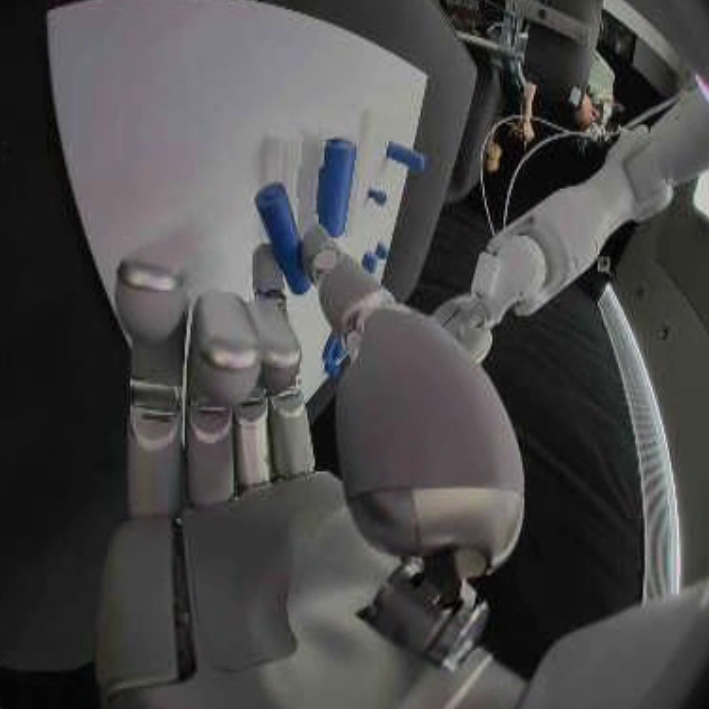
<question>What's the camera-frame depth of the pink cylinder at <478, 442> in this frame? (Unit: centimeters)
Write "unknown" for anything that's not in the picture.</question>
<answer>unknown</answer>
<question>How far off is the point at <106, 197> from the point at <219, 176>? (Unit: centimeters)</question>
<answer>I'd say 6.3 cm.</answer>
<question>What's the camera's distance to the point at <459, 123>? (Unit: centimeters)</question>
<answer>49.0 cm from the camera.</answer>
